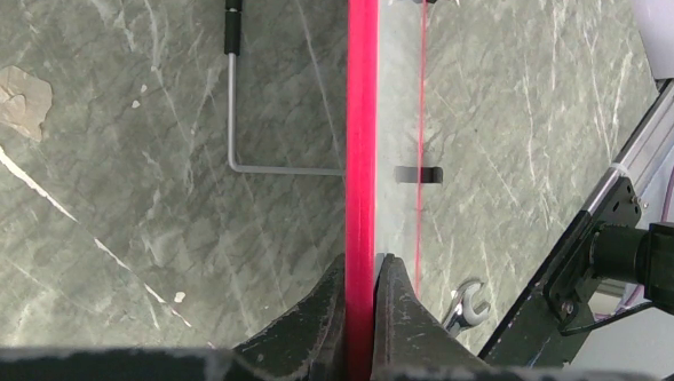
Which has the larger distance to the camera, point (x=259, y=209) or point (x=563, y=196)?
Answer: Point (x=563, y=196)
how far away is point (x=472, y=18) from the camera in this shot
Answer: Around 44 centimeters
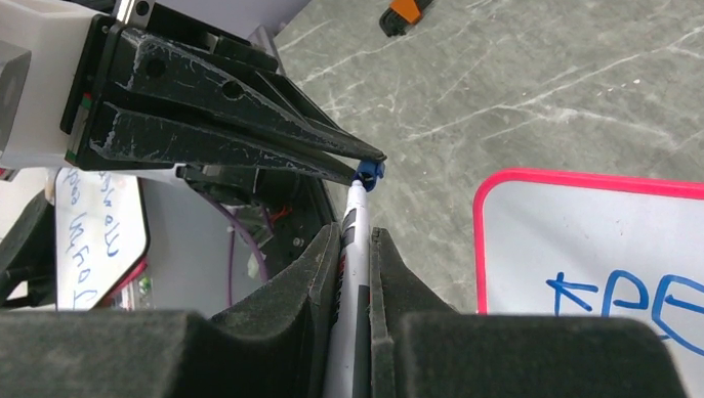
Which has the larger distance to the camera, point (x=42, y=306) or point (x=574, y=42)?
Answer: Point (x=42, y=306)
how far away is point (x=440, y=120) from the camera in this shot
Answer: Around 47 centimeters
